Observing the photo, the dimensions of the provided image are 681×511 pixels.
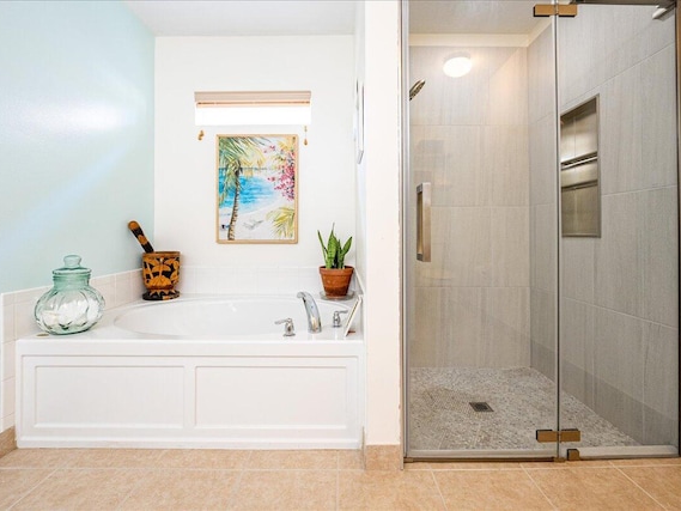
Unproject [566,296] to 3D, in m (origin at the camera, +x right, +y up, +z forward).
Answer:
(0.91, -0.16, 1.74)

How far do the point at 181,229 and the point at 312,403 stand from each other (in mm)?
1943

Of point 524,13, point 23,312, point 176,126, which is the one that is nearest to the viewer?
point 524,13

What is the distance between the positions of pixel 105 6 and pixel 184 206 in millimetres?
1310

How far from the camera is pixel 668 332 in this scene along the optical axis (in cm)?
174

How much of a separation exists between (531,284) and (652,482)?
83 cm

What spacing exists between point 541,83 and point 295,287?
2.15 m

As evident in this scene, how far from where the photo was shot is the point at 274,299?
119 inches

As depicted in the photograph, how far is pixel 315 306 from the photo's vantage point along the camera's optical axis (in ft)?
6.91

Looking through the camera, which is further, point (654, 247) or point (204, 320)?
point (204, 320)

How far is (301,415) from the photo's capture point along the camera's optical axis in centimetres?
192

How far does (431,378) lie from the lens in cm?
175

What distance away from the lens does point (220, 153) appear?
3.28 meters

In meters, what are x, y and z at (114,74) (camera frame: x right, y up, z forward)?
(-1.39, 1.12, 2.76)

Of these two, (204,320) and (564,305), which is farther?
(204,320)

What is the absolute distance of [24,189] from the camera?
6.70 ft

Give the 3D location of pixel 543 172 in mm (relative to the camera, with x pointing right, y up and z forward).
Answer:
(817, 331, 1733)

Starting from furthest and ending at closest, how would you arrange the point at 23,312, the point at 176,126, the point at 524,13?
the point at 176,126
the point at 23,312
the point at 524,13

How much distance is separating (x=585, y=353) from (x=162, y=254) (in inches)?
102

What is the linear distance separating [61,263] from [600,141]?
259 centimetres

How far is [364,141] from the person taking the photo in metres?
1.78

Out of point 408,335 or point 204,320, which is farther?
point 204,320

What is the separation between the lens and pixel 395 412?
1.71 meters
